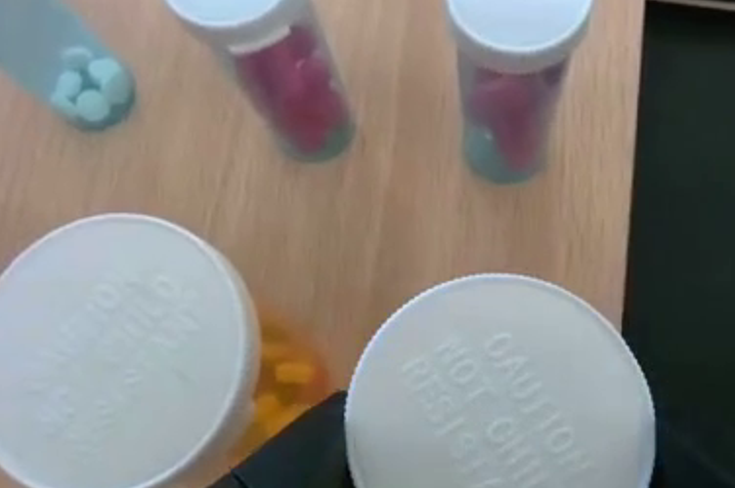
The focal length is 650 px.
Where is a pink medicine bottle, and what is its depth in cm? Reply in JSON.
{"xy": [243, 6], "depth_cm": 12.1}
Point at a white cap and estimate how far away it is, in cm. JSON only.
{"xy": [499, 406], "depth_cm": 8.9}
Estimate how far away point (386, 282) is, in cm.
17.6
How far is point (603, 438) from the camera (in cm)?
8.8
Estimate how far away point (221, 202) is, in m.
0.18
